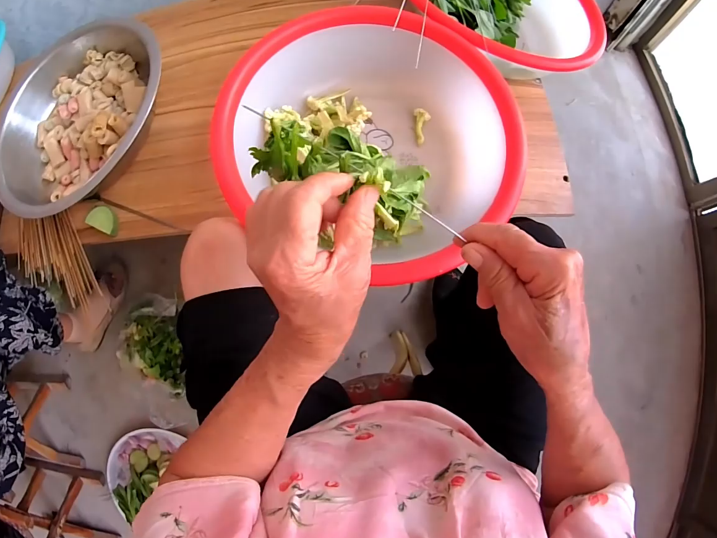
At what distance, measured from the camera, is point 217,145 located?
40.4 cm

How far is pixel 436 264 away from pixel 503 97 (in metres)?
0.23

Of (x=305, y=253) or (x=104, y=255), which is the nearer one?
(x=305, y=253)

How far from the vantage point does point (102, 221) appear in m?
0.49

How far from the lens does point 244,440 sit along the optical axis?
0.26 metres

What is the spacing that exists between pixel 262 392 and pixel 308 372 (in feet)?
0.13

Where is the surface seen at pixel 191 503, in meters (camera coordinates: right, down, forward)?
(-0.118, 0.176, 0.224)

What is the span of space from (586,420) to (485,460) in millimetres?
103

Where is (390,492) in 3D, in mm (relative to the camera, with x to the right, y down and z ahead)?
(30, 174, 261)

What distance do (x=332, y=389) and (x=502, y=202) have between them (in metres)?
0.32

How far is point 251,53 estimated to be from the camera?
41.3 cm

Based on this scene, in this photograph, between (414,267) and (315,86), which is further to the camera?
(315,86)

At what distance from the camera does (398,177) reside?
30.7 centimetres

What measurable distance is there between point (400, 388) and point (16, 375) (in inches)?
43.21

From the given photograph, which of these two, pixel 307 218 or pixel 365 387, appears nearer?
pixel 307 218

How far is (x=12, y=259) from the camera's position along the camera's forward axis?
0.50 meters

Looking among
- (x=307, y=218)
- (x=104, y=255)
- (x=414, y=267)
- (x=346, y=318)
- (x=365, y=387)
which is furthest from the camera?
(x=104, y=255)

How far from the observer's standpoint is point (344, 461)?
1.005 ft

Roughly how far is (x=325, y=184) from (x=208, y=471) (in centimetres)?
23.5

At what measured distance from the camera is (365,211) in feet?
0.76

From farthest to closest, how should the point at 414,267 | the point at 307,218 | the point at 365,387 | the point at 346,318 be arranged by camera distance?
1. the point at 365,387
2. the point at 414,267
3. the point at 346,318
4. the point at 307,218

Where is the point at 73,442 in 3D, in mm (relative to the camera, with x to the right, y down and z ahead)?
(-761, 483, 743)

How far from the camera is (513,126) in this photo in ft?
1.36
